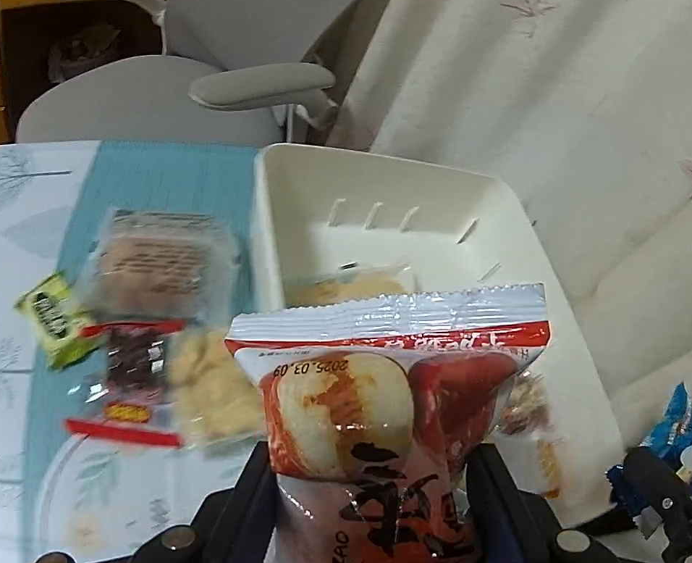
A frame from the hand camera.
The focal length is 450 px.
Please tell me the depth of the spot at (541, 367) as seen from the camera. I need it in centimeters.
36.4 centimetres
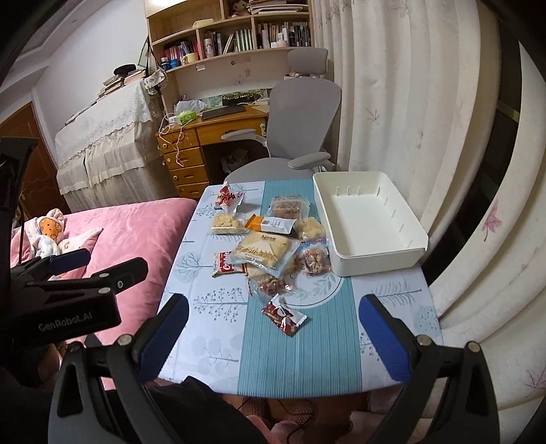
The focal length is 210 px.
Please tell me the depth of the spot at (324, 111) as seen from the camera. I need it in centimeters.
84.9 centimetres
